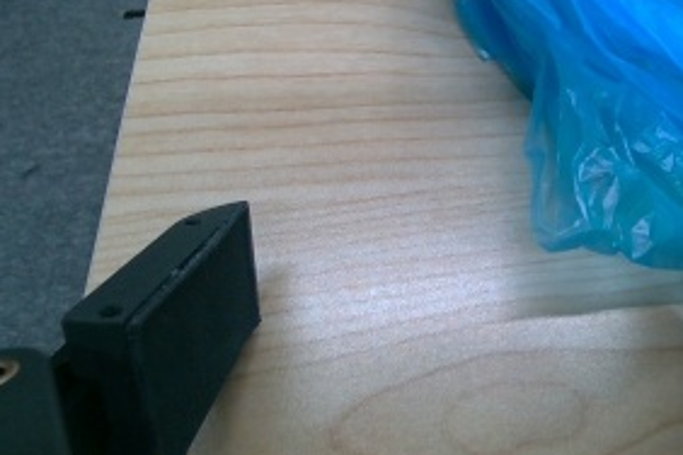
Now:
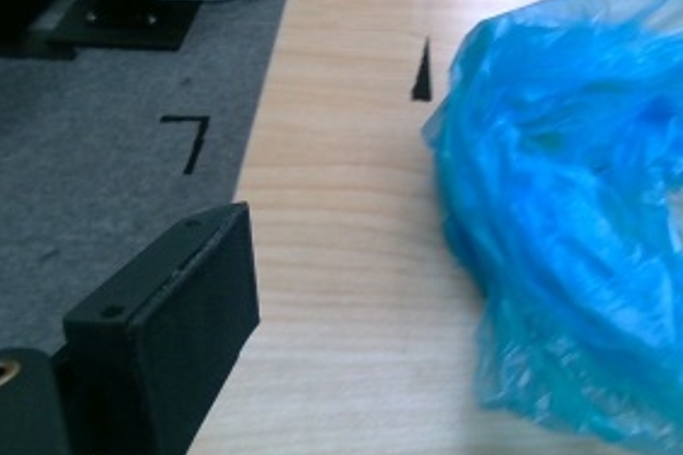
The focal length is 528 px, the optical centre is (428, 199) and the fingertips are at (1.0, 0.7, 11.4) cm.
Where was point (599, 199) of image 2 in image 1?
out of view
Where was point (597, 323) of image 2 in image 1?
out of view
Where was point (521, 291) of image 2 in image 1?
[592, 67]
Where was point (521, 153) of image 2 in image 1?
out of view
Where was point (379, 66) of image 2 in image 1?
out of view
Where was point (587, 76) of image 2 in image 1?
out of view
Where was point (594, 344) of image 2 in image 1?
out of view
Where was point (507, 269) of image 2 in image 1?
[565, 38]
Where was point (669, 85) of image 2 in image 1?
out of view
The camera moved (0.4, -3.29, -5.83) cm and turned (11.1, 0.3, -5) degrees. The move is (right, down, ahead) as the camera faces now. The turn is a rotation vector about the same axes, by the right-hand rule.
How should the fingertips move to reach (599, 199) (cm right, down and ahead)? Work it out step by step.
In image 1: out of view, so can't triangulate
Estimated depth ≈ 19.3 cm
Right of the camera = (x − centre x) × depth ÷ focal length = (599 − 428) × 19.3 ÷ 528 = 6.3 cm
Down from the camera = (y − centre y) × depth ÷ focal length = (199 − 199) × 19.3 ÷ 528 = 0.0 cm
Offset = (right, down, depth) − fingertips = (6.3, 0.0, 19.3) − (1.0, 0.7, 11.4) = (5.3, -0.7, 7.9) cm
Between the fingers? no
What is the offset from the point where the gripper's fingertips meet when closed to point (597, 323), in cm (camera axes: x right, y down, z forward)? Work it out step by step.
In image 1: out of view, so can't triangulate
Estimated depth ≈ 16.0 cm
Right of the camera = (x − centre x) × depth ÷ focal length = (597 − 428) × 16.0 ÷ 528 = 5.1 cm
Down from the camera = (y − centre y) × depth ÷ focal length = (323 − 199) × 16.0 ÷ 528 = 3.8 cm
Offset = (right, down, depth) − fingertips = (5.1, 3.8, 16.0) − (1.0, 0.7, 11.4) = (4.1, 3.1, 4.6) cm
Between the fingers? no
